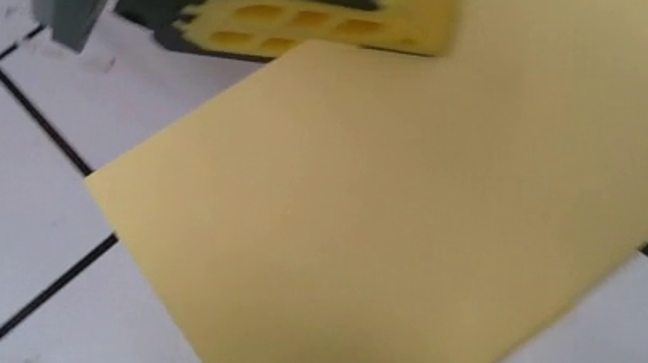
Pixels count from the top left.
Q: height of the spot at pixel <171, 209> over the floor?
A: 60 mm
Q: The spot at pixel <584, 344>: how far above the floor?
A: 0 mm
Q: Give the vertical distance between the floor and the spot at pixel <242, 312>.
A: 40 mm
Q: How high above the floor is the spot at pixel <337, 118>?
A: 56 mm
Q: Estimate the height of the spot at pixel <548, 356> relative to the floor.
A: 0 mm
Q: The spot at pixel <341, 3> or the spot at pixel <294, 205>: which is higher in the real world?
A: the spot at pixel <341, 3>
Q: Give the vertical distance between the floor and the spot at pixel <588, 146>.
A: 25 mm
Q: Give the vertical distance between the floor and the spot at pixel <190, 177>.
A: 62 mm
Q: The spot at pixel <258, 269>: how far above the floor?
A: 45 mm
